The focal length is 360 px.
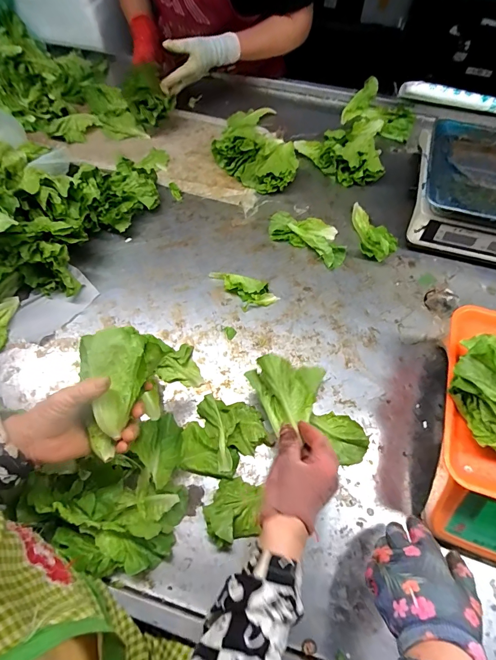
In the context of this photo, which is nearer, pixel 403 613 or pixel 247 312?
pixel 403 613

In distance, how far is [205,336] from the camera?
1.954ft

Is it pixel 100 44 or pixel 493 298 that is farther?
pixel 100 44

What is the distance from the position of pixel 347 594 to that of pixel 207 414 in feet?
0.92

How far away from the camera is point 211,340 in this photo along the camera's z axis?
592 millimetres

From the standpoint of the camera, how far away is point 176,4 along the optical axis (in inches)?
30.00

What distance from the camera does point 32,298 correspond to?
62.6cm

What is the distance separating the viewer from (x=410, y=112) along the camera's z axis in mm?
830

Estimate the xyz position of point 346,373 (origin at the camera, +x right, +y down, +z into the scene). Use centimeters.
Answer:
(15.6, 6.9, 56.5)

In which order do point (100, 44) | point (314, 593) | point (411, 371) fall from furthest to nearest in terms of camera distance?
point (100, 44)
point (411, 371)
point (314, 593)

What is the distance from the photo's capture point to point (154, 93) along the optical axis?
2.398ft

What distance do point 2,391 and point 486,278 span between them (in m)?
0.84

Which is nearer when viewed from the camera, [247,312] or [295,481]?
[295,481]

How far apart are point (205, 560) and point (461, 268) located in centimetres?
63.8

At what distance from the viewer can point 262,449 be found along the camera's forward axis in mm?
524

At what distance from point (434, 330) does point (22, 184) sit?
0.74m

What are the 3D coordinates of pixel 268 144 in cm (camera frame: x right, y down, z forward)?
(4.5, -39.6, 76.0)

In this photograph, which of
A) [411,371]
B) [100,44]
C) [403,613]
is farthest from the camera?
[100,44]

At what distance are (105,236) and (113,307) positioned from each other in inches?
6.45

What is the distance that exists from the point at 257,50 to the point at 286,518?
0.91 meters

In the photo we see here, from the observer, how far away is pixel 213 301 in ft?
2.06

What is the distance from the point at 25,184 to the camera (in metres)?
0.61

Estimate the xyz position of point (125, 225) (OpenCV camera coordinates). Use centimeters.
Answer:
(-23.1, -19.7, 67.3)
